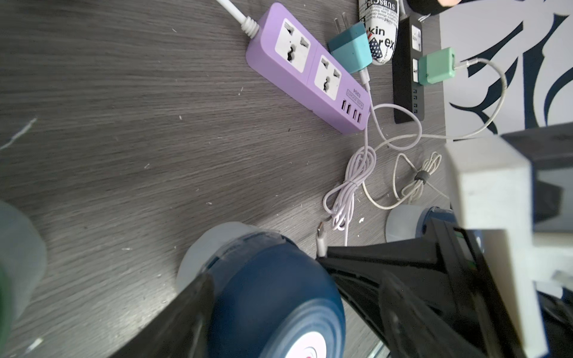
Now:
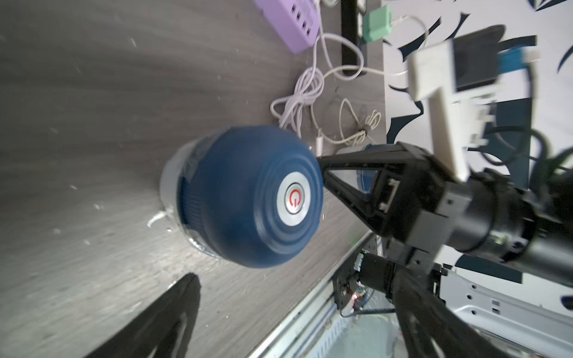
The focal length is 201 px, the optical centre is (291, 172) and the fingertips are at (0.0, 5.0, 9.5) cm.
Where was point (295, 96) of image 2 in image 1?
[347, 185]
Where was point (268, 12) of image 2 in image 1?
[318, 112]
